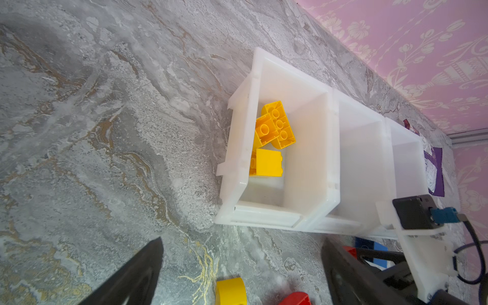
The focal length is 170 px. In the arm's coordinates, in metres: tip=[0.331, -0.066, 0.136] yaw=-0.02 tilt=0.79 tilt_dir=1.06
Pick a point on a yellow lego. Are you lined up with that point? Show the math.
Yellow lego: pixel (231, 288)
Going straight down, the gripper lands at: (194, 217)
Offset right in the image: about 0.044 m
Offset up in the image: about -0.075 m
Image right, in the arm's axes = (cos(yaw), sin(yaw)) = (cos(-0.02), sin(-0.02)) = (1.000, -0.020)
Image up, in the arm's axes = (-sin(yaw), cos(yaw)) = (0.020, 1.000)
Move = offset right * image right + offset up * image up = 0.044 * (1.000, -0.020) + (-0.075) * (0.020, 1.000) = (0.042, -0.076) m
Target = tip + move = (0.331, -0.066) + (0.042, -0.076) = (0.373, -0.142) m
Distance to move = sqrt(0.042^2 + (-0.076)^2) = 0.087 m
Lined up (within 0.02 m)? 0.087 >= 0.02, so no
